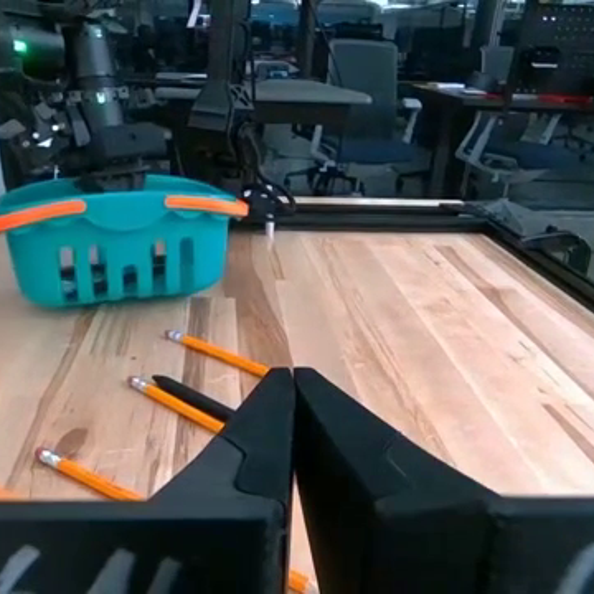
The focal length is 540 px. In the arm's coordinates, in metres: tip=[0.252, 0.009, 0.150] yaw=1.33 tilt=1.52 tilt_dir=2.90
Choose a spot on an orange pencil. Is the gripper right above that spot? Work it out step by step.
Orange pencil: at (179, 337)
Where the gripper would land: below the image
Error right in the image ≈ -0.063 m
Error up in the image ≈ 0.319 m
Image right, in the arm's axes = (cos(yaw), sin(yaw)) = (cos(1.33), sin(1.33)) = (0.238, 0.971)
Image up, in the arm's axes = (-sin(yaw), cos(yaw)) = (-0.971, 0.238)
Move = error right * image right + error up * image up = -0.063 * (0.238, 0.971) + 0.319 * (-0.971, 0.238) = (-0.325, 0.015) m
Target = tip + move = (0.252, 0.009) + (-0.325, 0.015) = (-0.073, 0.024) m
Length of the move = sqrt((-0.325)^2 + 0.015^2) = 0.325 m
Lined up (within 0.02 m)? 0.325 >= 0.02, so no
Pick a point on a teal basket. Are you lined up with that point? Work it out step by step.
Teal basket: at (113, 246)
Where the gripper would land: below the image
Error right in the image ≈ -0.123 m
Error up in the image ≈ 0.348 m
Image right, in the arm's axes = (cos(yaw), sin(yaw)) = (cos(1.33), sin(1.33)) = (0.238, 0.971)
Image up, in the arm's axes = (-sin(yaw), cos(yaw)) = (-0.971, 0.238)
Move = error right * image right + error up * image up = -0.123 * (0.238, 0.971) + 0.348 * (-0.971, 0.238) = (-0.367, -0.037) m
Target = tip + move = (0.252, 0.009) + (-0.367, -0.037) = (-0.115, -0.028) m
Length of the move = sqrt((-0.367)^2 + (-0.037)^2) = 0.369 m
Lined up (within 0.02 m)? 0.369 >= 0.02, so no
